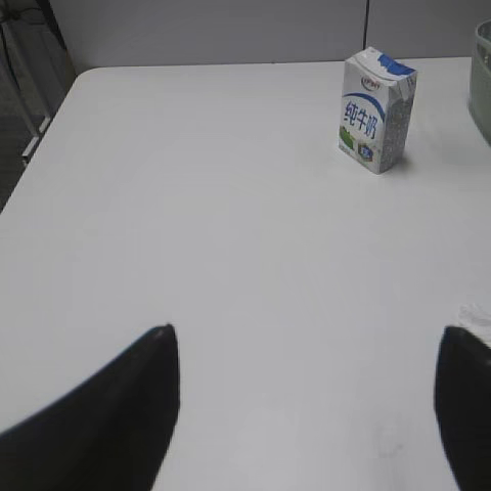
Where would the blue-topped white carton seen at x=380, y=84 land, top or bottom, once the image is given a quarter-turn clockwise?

bottom

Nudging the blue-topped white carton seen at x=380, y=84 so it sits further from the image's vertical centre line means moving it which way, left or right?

right

